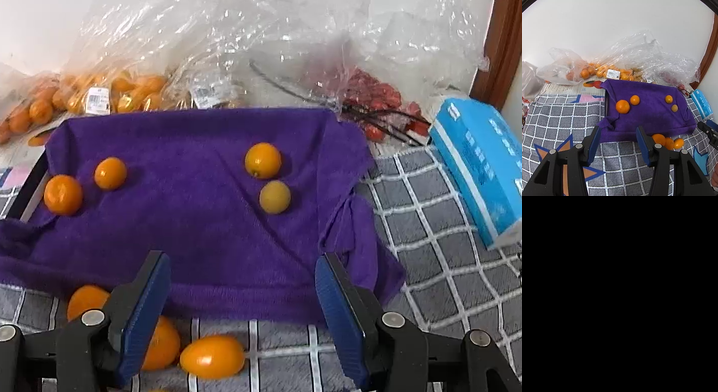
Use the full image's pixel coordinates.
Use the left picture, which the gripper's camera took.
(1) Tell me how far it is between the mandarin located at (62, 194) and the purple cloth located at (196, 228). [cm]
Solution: Around 13.6 centimetres
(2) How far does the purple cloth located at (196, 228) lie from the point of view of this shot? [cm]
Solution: Around 26.6 centimetres
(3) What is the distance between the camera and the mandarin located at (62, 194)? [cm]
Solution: Around 26.5 centimetres
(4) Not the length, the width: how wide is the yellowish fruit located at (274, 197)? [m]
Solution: Around 0.027 metres
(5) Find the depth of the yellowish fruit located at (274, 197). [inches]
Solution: Around 10.3 inches
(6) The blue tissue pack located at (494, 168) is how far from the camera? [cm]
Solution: Around 21.3 centimetres
